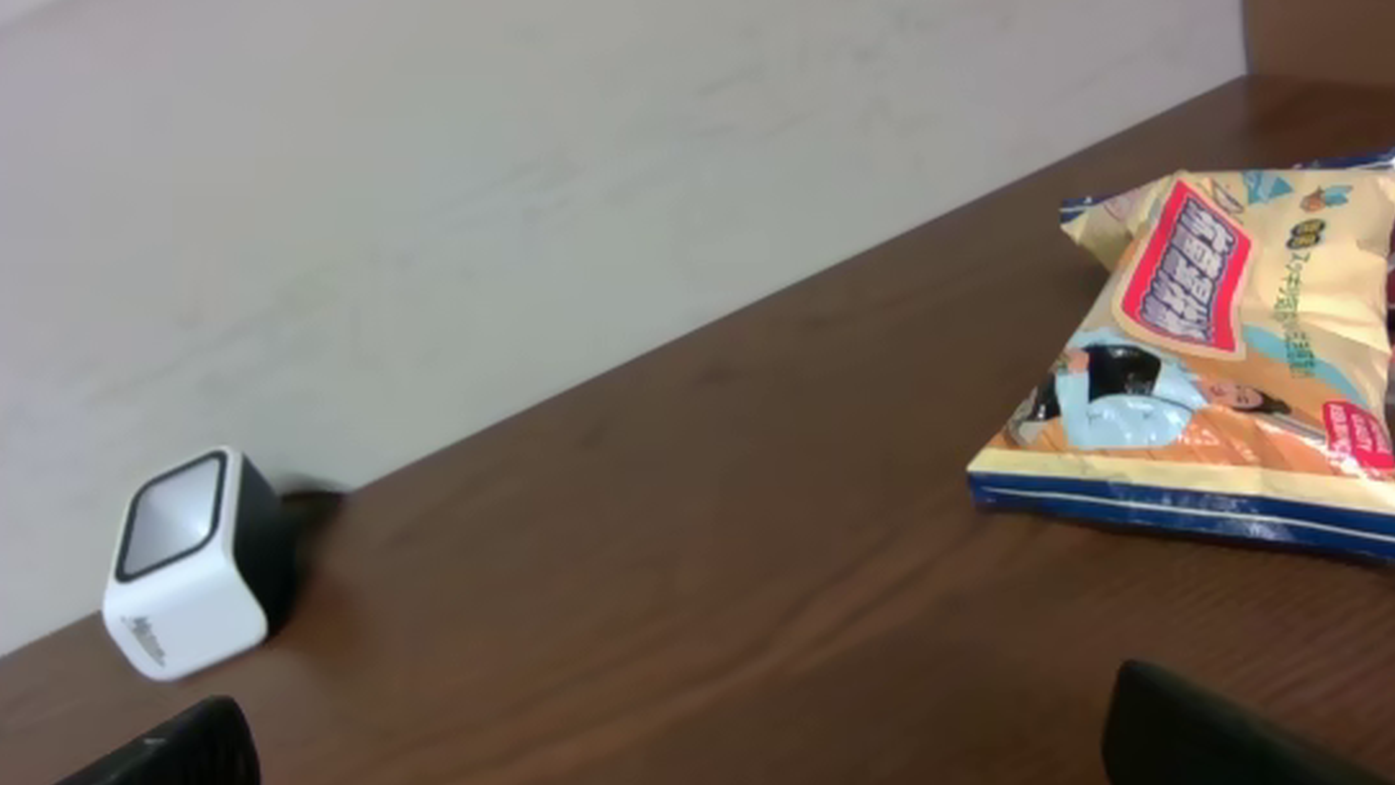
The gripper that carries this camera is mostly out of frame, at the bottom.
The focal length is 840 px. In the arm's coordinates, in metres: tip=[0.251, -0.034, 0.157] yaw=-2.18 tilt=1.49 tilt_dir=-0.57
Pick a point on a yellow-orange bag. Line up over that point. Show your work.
Yellow-orange bag: pixel (1208, 356)
Going straight down, the gripper lands: below the picture
Offset right in the picture ≈ 0.164 m
Offset up in the picture ≈ 0.209 m
Picture right, in the arm's axes = (cos(yaw), sin(yaw)) = (cos(-2.18), sin(-2.18)) = (-0.572, -0.820)
Picture up, in the arm's axes = (-sin(yaw), cos(yaw)) = (0.820, -0.572)
Move = offset right × picture right + offset up × picture up = 0.164 × (-0.572, -0.820) + 0.209 × (0.820, -0.572) = (0.078, -0.254) m
Goal = tip + move = (0.251, -0.034) + (0.078, -0.254) = (0.329, -0.288) m
Distance to move = √(0.078² + (-0.254)²) = 0.266 m
Already lined up (within 0.02 m)? 0.266 ≥ 0.02, so no
